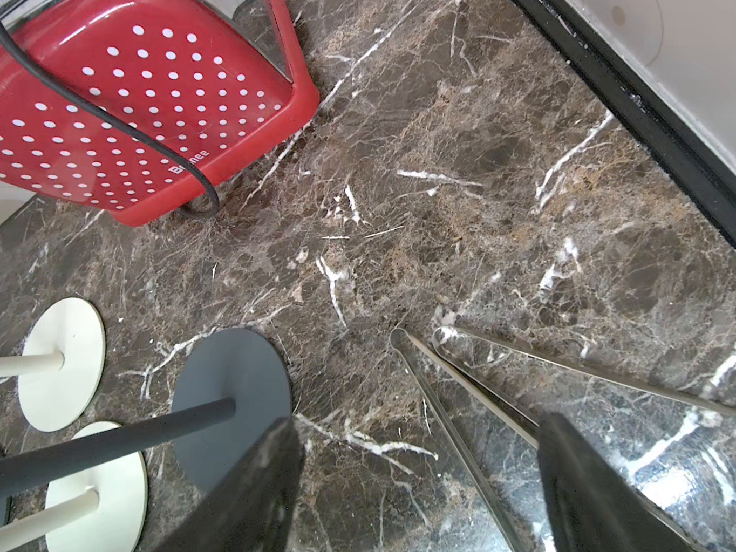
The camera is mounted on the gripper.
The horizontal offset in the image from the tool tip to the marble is 1.6 inches to the right.
